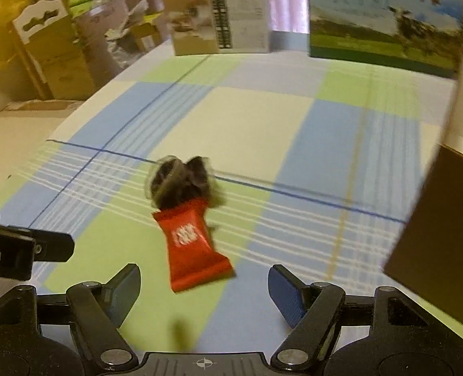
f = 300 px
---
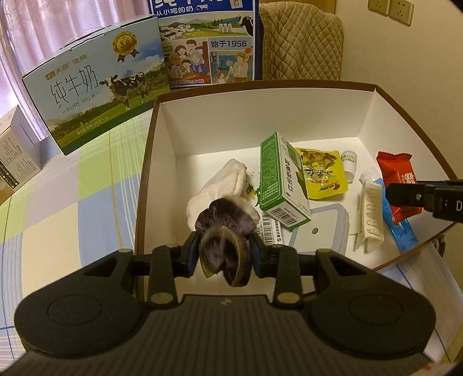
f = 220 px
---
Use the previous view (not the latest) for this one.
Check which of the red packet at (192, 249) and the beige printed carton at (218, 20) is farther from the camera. The beige printed carton.
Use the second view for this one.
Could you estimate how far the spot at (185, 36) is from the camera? 378 mm.
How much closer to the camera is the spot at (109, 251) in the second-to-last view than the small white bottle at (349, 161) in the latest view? 41 mm.
